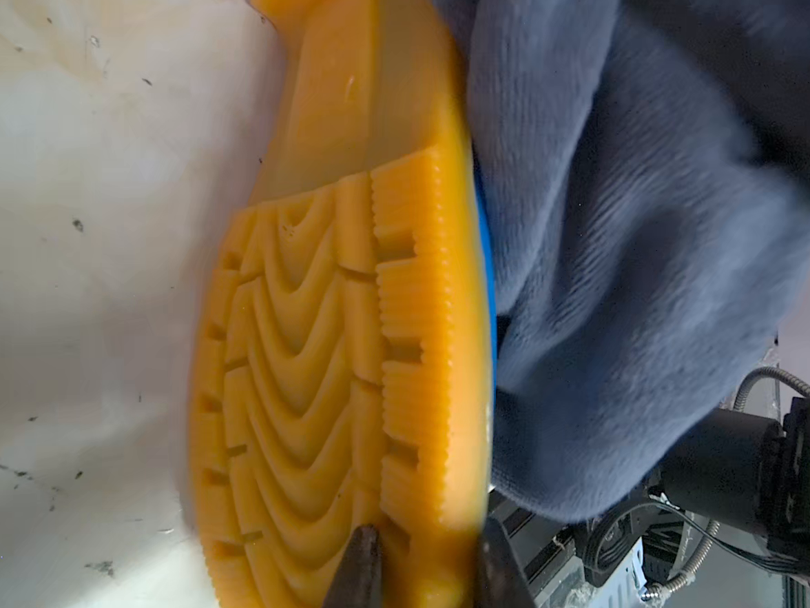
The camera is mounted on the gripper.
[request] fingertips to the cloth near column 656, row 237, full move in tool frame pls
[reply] 4.5 cm right, then 5.8 cm up, then 2.0 cm forward
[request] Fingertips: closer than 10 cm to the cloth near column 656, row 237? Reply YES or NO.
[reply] YES
